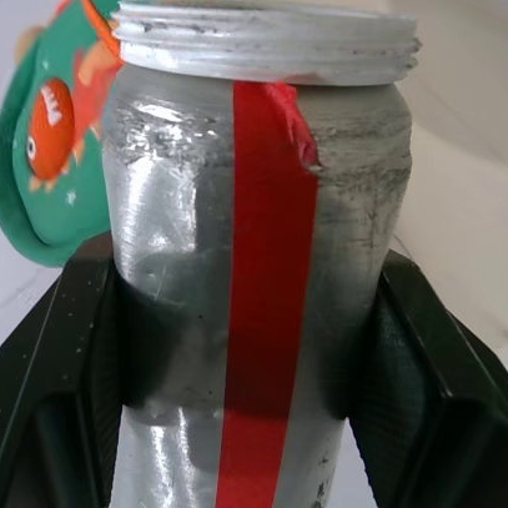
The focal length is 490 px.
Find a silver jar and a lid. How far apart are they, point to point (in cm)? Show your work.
Silver jar: pixel (169, 124), depth ≈ 6.2 cm
Lid: pixel (227, 39), depth ≈ 5.9 cm
Offset across the image ≈ 1.2 cm
Depth offset = 6.2 − 5.9 = 0.3 cm
Straight-line distance = √(offset across the image² + depth offset²) = √(1.2² + 0.3²) = 1.2 cm
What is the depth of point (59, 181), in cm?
33.8
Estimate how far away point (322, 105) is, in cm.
6.1
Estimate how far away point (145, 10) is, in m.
0.06
